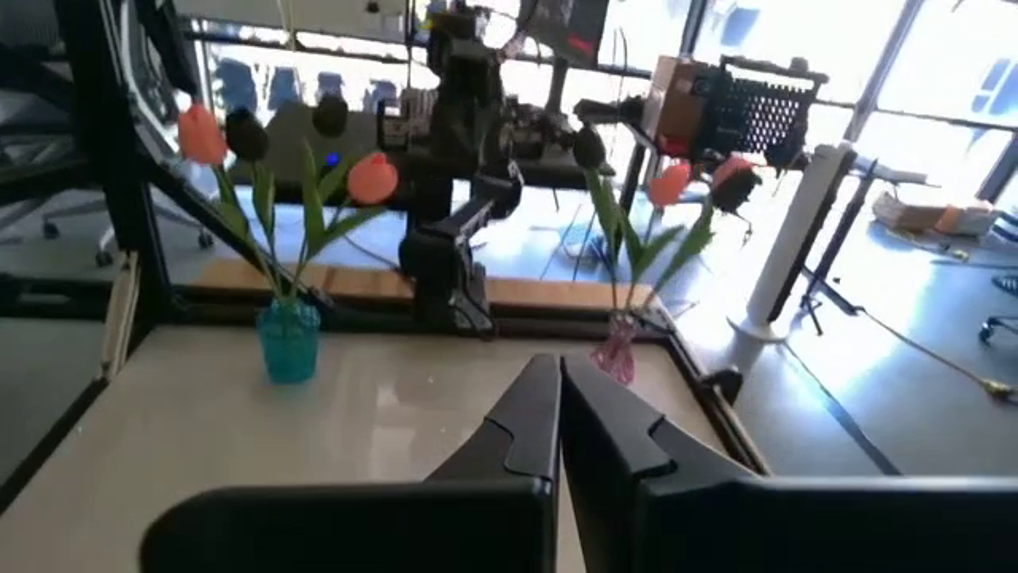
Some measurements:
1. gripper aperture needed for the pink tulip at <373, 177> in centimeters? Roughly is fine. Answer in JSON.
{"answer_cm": 5}
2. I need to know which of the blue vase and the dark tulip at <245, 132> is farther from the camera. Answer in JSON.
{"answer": "blue vase"}
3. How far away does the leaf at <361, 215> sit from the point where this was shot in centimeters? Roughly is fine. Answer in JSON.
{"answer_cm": 49}
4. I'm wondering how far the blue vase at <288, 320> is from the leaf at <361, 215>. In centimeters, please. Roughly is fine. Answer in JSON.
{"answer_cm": 19}
